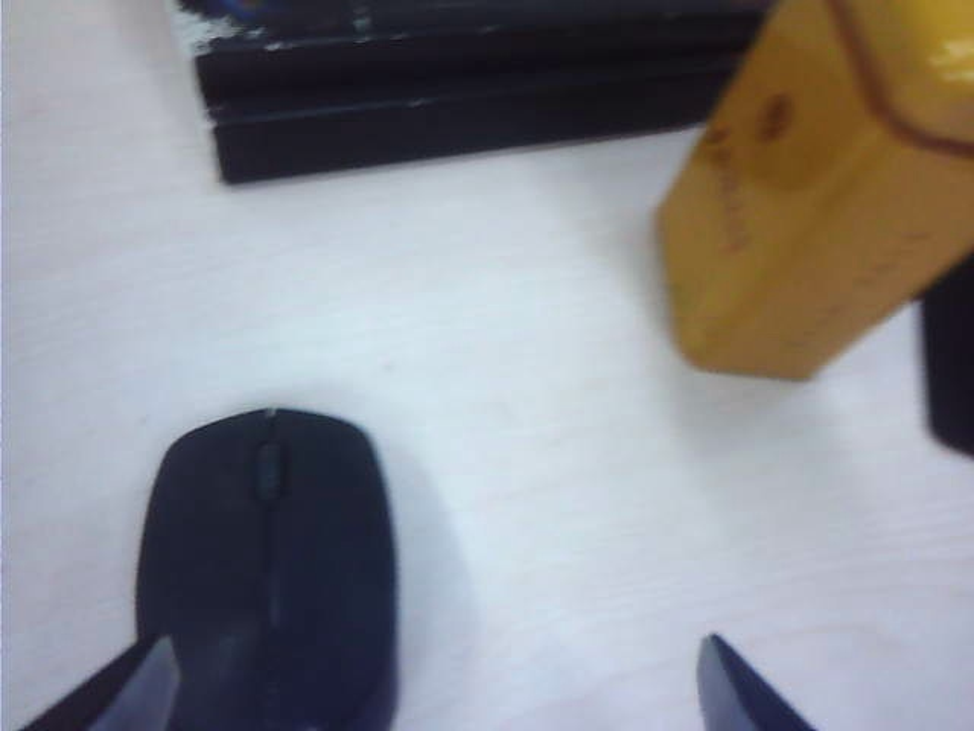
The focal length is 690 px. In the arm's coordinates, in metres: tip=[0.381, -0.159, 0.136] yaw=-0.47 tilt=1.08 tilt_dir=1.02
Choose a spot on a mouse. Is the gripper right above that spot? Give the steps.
Mouse: pixel (270, 556)
Where the gripper would land: (402, 717)
Offset right in the image ≈ -0.035 m
Offset up in the image ≈ 0.031 m
Image right, in the arm's axes = (cos(yaw), sin(yaw)) = (cos(-0.47), sin(-0.47)) = (0.892, -0.453)
Image up, in the arm's axes = (-sin(yaw), cos(yaw)) = (0.453, 0.892)
Move = offset right × image right + offset up × image up = -0.035 × (0.892, -0.453) + 0.031 × (0.453, 0.892) = (-0.017, 0.044) m
Target = tip + move = (0.381, -0.159) + (-0.017, 0.044) = (0.364, -0.115) m
Length of the move = √((-0.017)² + 0.044²) = 0.047 m
Lined up (within 0.02 m)? 0.047 ≥ 0.02, so no
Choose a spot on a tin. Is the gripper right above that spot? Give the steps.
Tin: pixel (807, 229)
Where the gripper would land: (402, 717)
Offset right in the image ≈ 0.099 m
Offset up in the image ≈ 0.120 m
Image right, in the arm's axes = (cos(yaw), sin(yaw)) = (cos(-0.47), sin(-0.47)) = (0.892, -0.453)
Image up, in the arm's axes = (-sin(yaw), cos(yaw)) = (0.453, 0.892)
Move = offset right × image right + offset up × image up = 0.099 × (0.892, -0.453) + 0.120 × (0.453, 0.892) = (0.143, 0.062) m
Target = tip + move = (0.381, -0.159) + (0.143, 0.062) = (0.524, -0.097) m
Length of the move = √(0.143² + 0.062²) = 0.156 m
Lined up (within 0.02 m)? 0.156 ≥ 0.02, so no
